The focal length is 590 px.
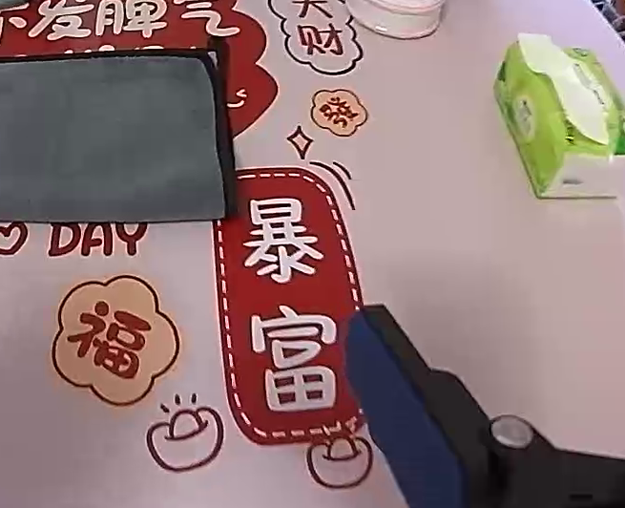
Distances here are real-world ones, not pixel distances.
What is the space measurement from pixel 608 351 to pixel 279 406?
25.5cm

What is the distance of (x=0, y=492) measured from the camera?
29.0 cm

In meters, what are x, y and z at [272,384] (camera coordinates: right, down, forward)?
(-0.022, 0.082, 0.361)

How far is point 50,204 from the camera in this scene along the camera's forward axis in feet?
1.257

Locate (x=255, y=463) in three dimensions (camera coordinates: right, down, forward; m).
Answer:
(-0.028, 0.125, 0.333)

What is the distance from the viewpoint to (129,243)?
0.396 metres

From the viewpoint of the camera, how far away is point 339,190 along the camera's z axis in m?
0.450

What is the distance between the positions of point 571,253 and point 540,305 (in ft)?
0.200

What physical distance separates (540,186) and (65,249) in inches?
14.93

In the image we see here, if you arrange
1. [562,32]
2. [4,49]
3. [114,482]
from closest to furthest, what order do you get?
1. [114,482]
2. [4,49]
3. [562,32]

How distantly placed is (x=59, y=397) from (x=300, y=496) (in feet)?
0.517

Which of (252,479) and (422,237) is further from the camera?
(422,237)

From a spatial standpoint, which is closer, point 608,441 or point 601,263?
point 608,441

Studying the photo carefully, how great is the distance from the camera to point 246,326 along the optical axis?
379 mm

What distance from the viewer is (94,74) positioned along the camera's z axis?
46.9cm

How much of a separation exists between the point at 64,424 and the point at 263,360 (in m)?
0.130

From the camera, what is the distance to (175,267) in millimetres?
393

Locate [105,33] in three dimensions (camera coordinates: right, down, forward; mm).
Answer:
(-198, -215, 515)

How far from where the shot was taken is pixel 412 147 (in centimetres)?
48.7

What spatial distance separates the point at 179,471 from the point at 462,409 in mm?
264

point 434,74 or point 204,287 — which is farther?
point 434,74

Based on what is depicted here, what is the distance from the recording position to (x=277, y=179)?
0.448 metres

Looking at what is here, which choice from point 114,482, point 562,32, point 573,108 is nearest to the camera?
point 114,482
